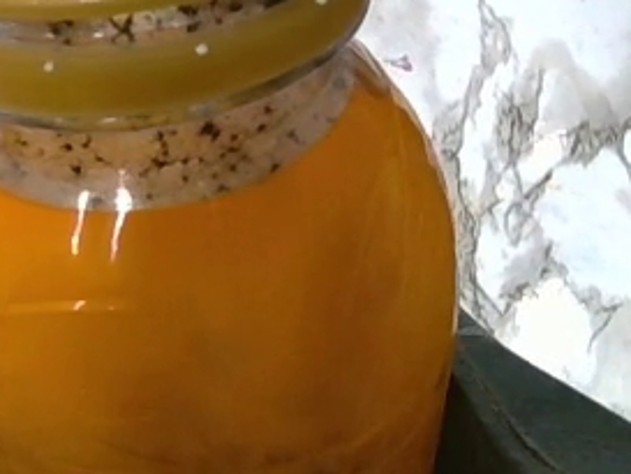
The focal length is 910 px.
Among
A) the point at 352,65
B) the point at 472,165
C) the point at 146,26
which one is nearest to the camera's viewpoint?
the point at 146,26

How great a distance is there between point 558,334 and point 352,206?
0.249 meters

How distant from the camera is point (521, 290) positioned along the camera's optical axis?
31.6 centimetres

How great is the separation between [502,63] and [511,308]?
10.1 centimetres

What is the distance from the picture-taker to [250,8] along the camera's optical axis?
0.062 m

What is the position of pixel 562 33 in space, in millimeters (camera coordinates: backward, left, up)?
(-361, -98, 81)

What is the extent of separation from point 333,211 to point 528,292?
252mm

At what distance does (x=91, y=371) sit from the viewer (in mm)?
71

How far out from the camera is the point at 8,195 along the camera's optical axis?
2.77 inches

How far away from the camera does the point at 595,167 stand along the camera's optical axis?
0.337 m

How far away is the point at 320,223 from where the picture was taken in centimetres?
7.5

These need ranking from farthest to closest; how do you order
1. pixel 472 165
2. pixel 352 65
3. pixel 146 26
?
pixel 472 165, pixel 352 65, pixel 146 26

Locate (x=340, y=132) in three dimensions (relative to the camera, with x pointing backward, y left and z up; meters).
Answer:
(-0.078, -0.002, 0.009)

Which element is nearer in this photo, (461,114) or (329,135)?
(329,135)

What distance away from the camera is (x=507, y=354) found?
4.27 inches

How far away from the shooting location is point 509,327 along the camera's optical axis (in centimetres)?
31.1

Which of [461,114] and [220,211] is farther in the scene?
[461,114]

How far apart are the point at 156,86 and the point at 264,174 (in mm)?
13

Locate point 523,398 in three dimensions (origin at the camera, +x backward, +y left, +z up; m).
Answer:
(-0.095, -0.021, -0.017)

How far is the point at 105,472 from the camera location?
2.95 inches
